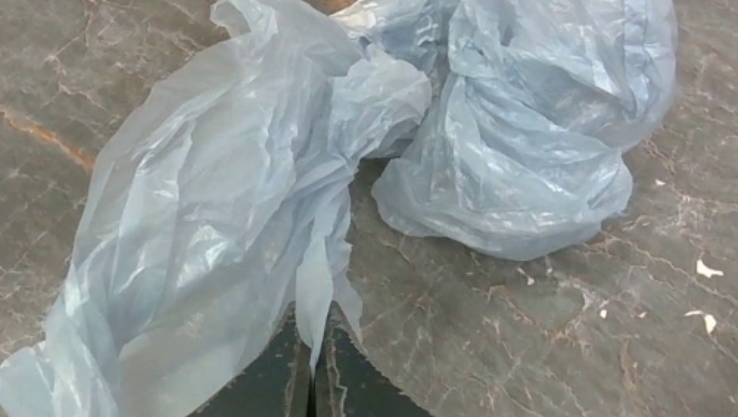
Give me the depth of the bag located at column 289, row 181. No need to be exact. Answer in a sentence.
The estimated depth of the bag located at column 289, row 181 from the camera is 147 millimeters.
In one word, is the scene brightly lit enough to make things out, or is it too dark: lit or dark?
Lit
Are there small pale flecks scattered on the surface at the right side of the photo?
Yes, there are.
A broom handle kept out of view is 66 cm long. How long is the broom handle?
The broom handle is 66 cm long.
Depth to point column 413, row 44, please. No need to be exact. Answer in a sentence.
As far as I can tell, point column 413, row 44 is 254 millimeters from the camera.
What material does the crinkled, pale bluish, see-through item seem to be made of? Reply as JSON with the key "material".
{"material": "plastic"}
